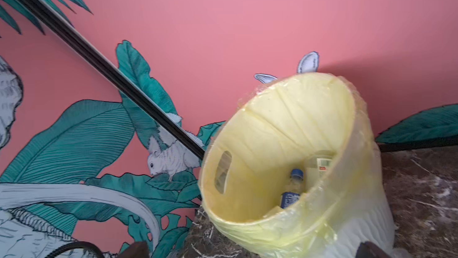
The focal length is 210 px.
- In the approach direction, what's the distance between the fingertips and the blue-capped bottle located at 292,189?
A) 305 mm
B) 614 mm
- A)
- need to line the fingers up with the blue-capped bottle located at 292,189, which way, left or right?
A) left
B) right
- B)
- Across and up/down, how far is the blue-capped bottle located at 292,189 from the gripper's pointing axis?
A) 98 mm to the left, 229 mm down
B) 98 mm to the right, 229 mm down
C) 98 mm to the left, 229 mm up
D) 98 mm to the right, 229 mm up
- B)
